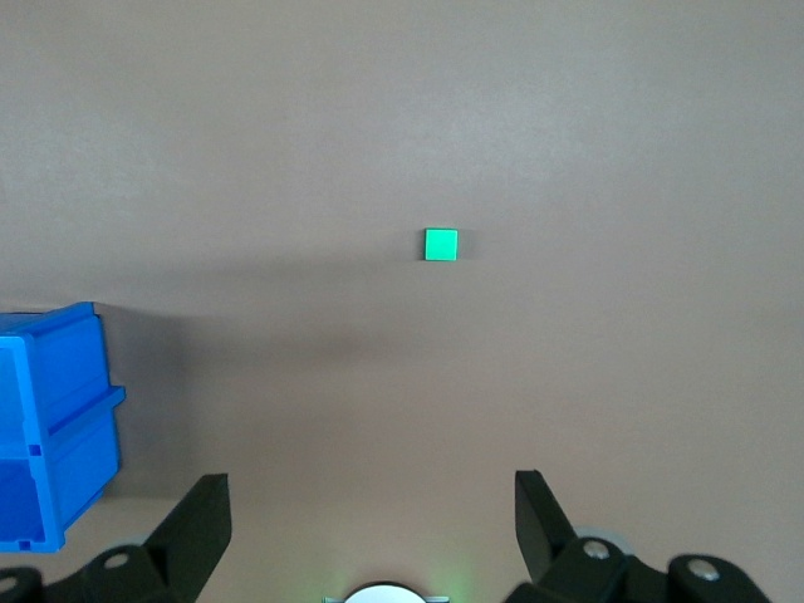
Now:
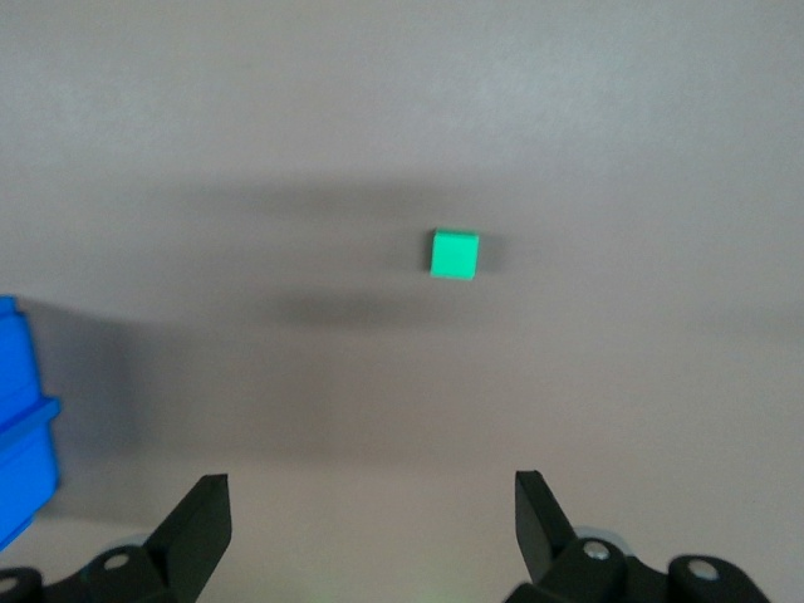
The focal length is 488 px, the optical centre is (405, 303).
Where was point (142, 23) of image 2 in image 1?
[207, 90]
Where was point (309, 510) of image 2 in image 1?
[335, 467]
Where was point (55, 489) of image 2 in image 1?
[118, 469]
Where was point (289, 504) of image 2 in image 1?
[318, 463]
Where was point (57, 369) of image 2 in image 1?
[124, 362]
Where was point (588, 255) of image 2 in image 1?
[537, 239]
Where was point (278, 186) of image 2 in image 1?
[307, 202]
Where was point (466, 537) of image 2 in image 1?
[465, 477]
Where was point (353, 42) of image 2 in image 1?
[361, 97]
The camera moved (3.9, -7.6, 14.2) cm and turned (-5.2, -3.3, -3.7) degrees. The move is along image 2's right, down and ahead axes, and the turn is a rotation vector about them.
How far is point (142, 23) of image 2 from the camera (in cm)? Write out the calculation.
Match in image 1: (207, 90)
Lens distortion: small
Without the rotation = (207, 90) rotated by (5.2, 3.3, 3.7) degrees = (247, 28)
Parallax in x = 247 - 142 = 105 px
Pixels from centre = 247 - 405 = -158 px
Depth = (focal length * move right - pixels from centre * move ahead) / parallax = (488 * 3.9 - (-158) * 14.2) / 105 = (1903.2 - (-2243.6)) / 105 = 4146.8 / 105 = 39.5 cm
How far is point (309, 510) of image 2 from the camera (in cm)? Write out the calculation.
Match in image 1: (335, 467)
Lens distortion: small
Without the rotation = (335, 467) rotated by (5.2, 3.3, 3.7) degrees = (356, 414)
Parallax in y = 414 - 510 = -96 px
Pixels from centre = 414 - 303 = 111 px
Depth = (focal length * move down - pixels from centre * move ahead) / parallax = (488 * (-7.6) - 111 * 14.2) / (-96) = (-3708.8 - 1576.2) / (-96) = -5285 / (-96) = 55.1 cm
